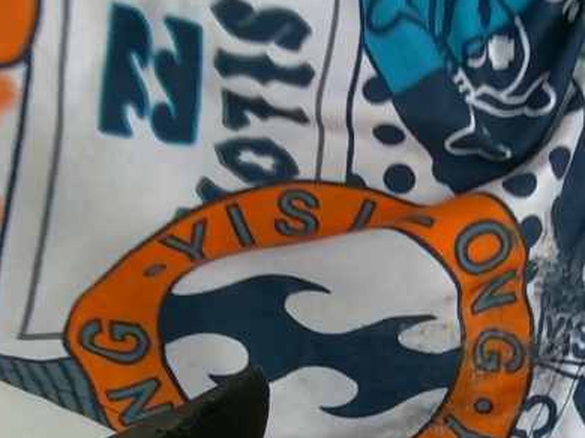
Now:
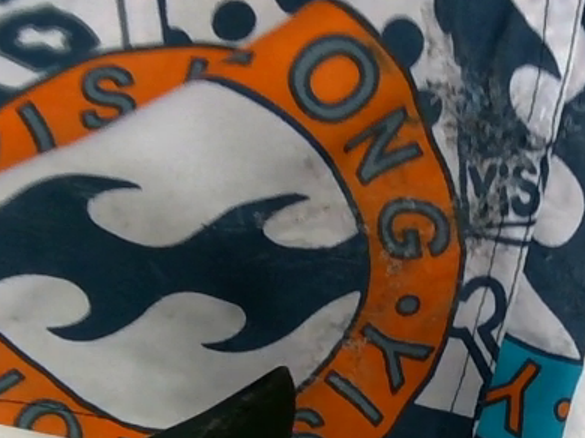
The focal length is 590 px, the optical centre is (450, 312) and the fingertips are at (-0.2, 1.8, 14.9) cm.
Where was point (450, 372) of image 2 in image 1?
out of view
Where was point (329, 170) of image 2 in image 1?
[456, 302]
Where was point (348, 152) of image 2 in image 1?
[472, 292]
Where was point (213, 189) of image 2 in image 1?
[380, 303]
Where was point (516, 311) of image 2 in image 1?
[562, 424]
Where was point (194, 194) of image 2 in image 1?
[365, 303]
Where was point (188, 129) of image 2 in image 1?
[372, 257]
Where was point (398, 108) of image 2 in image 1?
[511, 269]
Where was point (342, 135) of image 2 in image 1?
[475, 282]
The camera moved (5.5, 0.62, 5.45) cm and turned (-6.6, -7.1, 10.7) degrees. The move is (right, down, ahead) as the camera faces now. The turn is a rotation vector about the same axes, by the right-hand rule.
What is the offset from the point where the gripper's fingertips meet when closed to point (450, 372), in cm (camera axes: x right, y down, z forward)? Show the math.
Same point in image 1: out of view, so can't triangulate
Estimated depth ≈ 16.2 cm
Right of the camera = (x − centre x) × depth / focal length = (450 − 450) × 16.2 / 590 = 0.0 cm
Down from the camera = (y − centre y) × depth / focal length = (372 − 312) × 16.2 / 590 = 1.6 cm
Offset = (right, down, depth) − fingertips = (0.0, 1.6, 16.2) − (-0.2, 1.8, 14.9) = (0.2, -0.2, 1.3) cm
Is that point where the fingertips would close? maybe
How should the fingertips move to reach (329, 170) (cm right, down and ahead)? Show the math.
Same point in image 1: (456, 302)
Lens distortion: small
With the camera's turn undone = (456, 302) rotated by (6.6, 7.1, -10.7) degrees = (521, 226)
Disparity in x = 521 − 329 = 192 px
Pixels from centre = 521 − 450 = 71 px
Depth = (focal length × move right − pixels from centre × move ahead) / disparity = (590 × 5.5 − 71 × 5.45) / 192 = (3245 − 386.95) / 192 = 2858.05 / 192 = 14.9 cm
Right of the camera = (x − centre x) × depth / focal length = (329 − 450) × 14.9 / 590 = -3.1 cm
Down from the camera = (y − centre y) × depth / focal length = (170 − 312) × 14.9 / 590 = -3.6 cm
Offset = (right, down, depth) − fingertips = (-3.1, -3.6, 14.9) − (-0.2, 1.8, 14.9) = (-2.9, -5.4, 0.0) cm
Is that point where the fingertips would close? no
